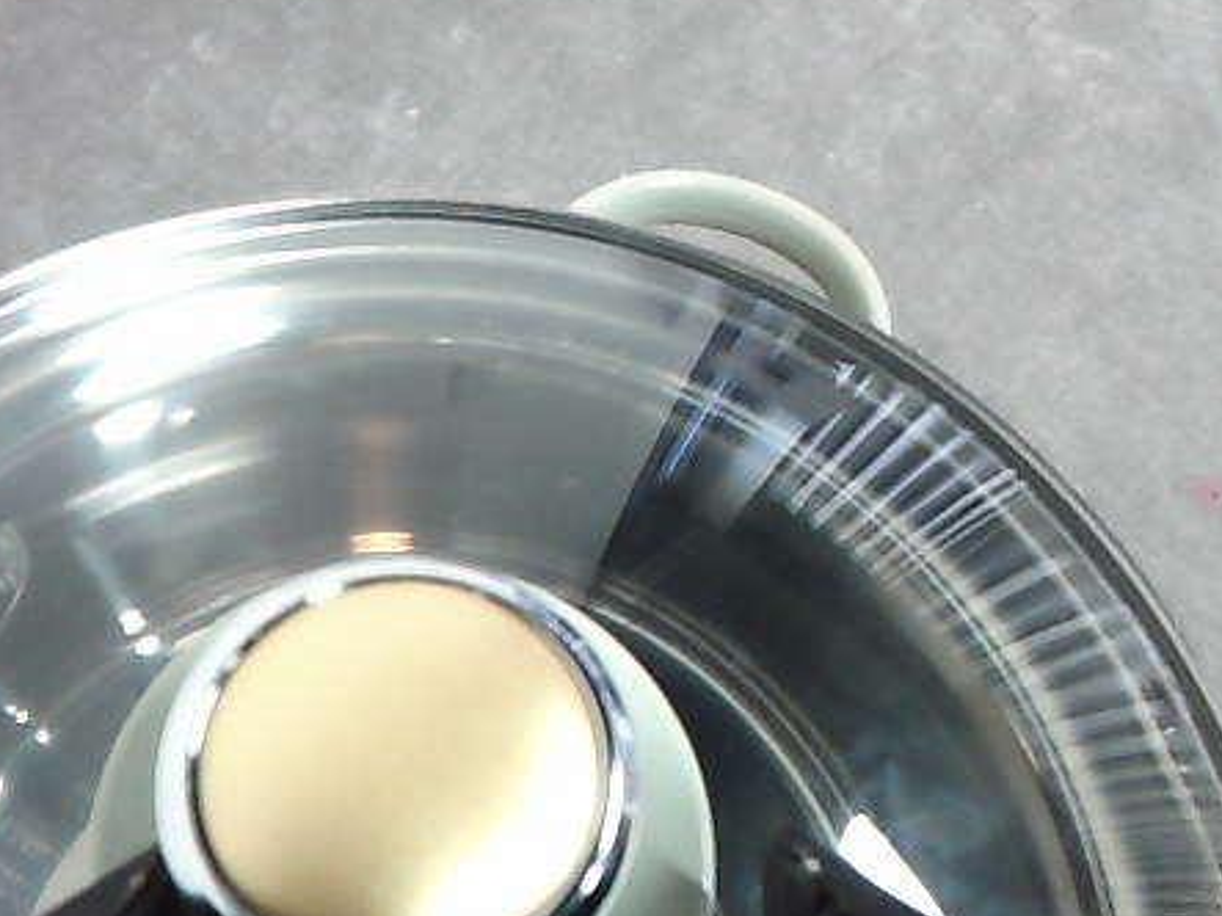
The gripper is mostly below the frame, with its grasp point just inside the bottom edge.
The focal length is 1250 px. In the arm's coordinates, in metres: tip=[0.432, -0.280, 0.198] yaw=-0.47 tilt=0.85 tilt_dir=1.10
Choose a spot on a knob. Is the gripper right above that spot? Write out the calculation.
Knob: pixel (406, 771)
Spot straight below the gripper: (477, 876)
Error right in the picture ≈ -0.006 m
Error up in the picture ≈ 0.006 m
Picture right, in the arm's axes = (cos(yaw), sin(yaw)) = (cos(-0.47), sin(-0.47)) = (0.892, -0.453)
Picture up, in the arm's axes = (-sin(yaw), cos(yaw)) = (0.453, 0.892)
Move = error right × picture right + error up × picture up = -0.006 × (0.892, -0.453) + 0.006 × (0.453, 0.892) = (-0.003, 0.008) m
New position = tip + move = (0.432, -0.280) + (-0.003, 0.008) = (0.429, -0.272) m
Length of the move = √((-0.003)² + 0.008²) = 0.009 m
Lined up (within 0.02 m)? 0.009 < 0.02, so yes
